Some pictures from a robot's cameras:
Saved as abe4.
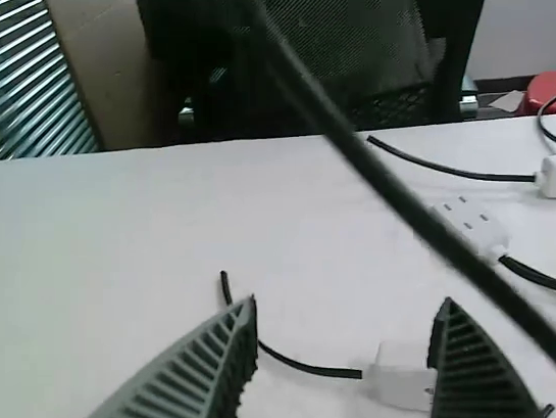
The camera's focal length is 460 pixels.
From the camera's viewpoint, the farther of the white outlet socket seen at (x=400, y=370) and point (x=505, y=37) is point (x=505, y=37).
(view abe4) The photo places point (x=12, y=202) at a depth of 426 mm.
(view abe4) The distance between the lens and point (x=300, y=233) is 341 mm.
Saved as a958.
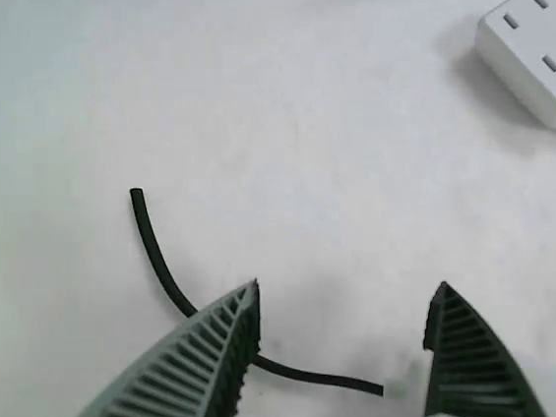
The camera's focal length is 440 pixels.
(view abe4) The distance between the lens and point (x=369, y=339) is 256 mm.
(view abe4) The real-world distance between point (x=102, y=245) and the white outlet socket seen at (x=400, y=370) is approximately 247 mm.
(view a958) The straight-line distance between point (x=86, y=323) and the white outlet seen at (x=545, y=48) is 201 mm.
